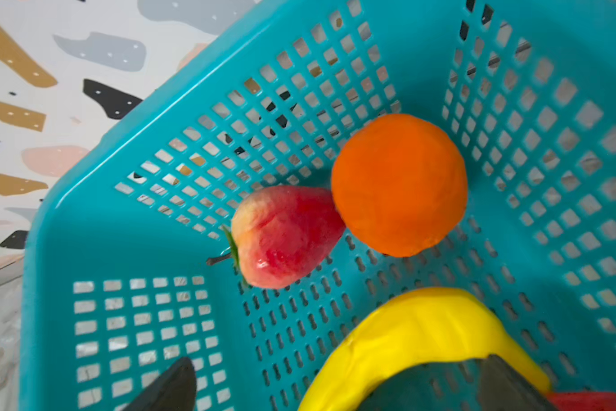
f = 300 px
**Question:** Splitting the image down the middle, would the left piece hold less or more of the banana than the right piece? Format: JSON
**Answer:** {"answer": "less"}

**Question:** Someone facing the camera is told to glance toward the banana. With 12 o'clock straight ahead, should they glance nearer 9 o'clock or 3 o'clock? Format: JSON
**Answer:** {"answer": "9 o'clock"}

